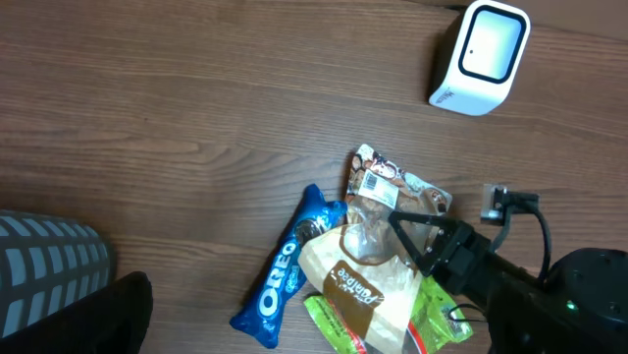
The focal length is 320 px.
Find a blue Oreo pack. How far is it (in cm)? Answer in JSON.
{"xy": [258, 319], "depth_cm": 36.1}
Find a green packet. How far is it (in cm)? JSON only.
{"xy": [433, 330], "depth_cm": 40.3}
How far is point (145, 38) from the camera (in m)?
0.42
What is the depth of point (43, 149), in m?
0.39
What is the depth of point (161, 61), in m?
0.42
